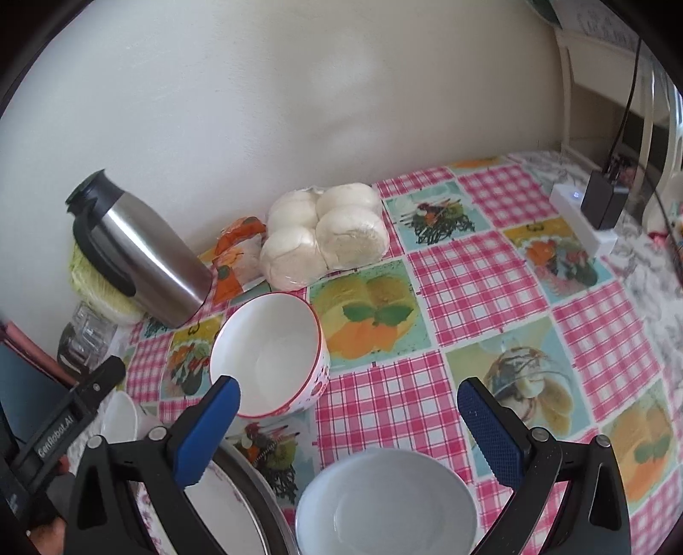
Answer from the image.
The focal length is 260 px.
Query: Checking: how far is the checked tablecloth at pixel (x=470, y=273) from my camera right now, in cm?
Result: It's roughly 25.5 cm from the lens.
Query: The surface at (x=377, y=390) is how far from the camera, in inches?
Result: Looks like 8.7 in.
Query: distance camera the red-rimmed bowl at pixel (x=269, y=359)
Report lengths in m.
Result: Close to 0.259 m.
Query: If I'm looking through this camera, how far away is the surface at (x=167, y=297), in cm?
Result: I'd say 32.7 cm.
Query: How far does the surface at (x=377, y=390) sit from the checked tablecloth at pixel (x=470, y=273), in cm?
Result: Best guess: 15.3 cm.
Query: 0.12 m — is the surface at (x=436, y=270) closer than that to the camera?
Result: No.
